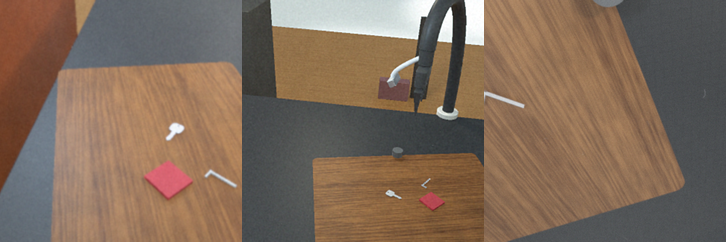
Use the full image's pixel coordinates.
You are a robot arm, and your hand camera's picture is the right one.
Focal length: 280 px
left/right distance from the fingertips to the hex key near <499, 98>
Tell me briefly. 0.100 meters left, approximately.
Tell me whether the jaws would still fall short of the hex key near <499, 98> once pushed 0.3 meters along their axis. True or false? False.
